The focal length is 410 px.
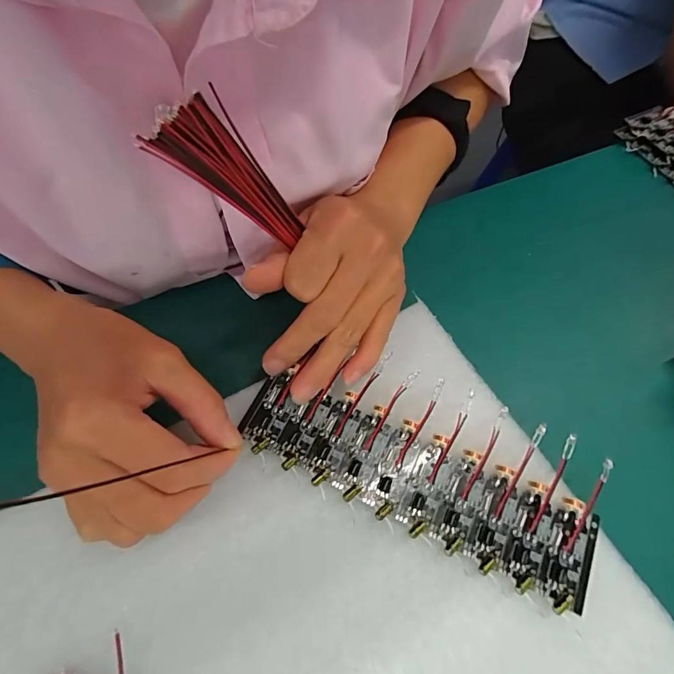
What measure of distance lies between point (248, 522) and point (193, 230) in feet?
0.456

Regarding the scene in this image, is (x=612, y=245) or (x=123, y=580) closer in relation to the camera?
(x=123, y=580)

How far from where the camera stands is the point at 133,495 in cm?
15.0

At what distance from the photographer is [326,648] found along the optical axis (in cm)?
16.0

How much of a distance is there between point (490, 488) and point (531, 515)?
2.0 cm

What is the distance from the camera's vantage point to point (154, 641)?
0.157 meters

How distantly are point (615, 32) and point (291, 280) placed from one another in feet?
2.332

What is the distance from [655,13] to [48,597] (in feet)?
2.802

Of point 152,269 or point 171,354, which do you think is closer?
point 171,354

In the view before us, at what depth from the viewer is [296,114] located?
18.6 cm

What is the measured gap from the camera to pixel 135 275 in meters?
0.212

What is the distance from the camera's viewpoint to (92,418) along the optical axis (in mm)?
141

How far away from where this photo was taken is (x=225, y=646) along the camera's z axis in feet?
0.520

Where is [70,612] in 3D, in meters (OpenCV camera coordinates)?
(-0.103, 0.107, 0.159)

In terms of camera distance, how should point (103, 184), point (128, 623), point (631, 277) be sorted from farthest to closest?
point (631, 277)
point (103, 184)
point (128, 623)

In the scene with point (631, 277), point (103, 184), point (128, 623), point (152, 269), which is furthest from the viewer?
point (631, 277)

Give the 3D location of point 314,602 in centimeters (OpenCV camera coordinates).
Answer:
(-0.9, 10.8, 16.7)

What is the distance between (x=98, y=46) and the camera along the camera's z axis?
153 millimetres

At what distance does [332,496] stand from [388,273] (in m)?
0.106

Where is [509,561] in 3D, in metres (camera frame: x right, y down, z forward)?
(0.073, 0.095, 0.174)

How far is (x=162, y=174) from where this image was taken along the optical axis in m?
0.185

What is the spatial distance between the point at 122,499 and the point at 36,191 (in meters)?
0.135

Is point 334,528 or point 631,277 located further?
point 631,277
